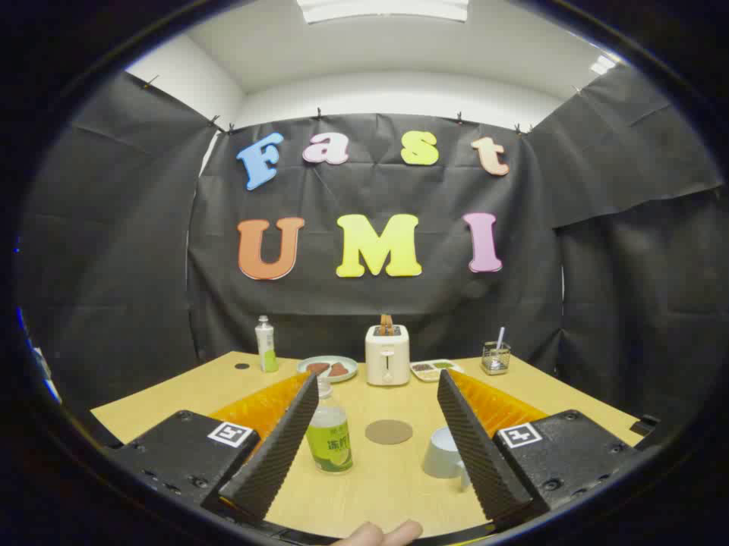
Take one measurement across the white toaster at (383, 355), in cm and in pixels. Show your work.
True span ≈ 12.1 cm
Edges: (365, 355), (408, 355)
Span in the image = 408 − 365 = 43 px
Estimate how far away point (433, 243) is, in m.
1.022
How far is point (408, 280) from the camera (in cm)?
100.1
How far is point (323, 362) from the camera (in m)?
0.815
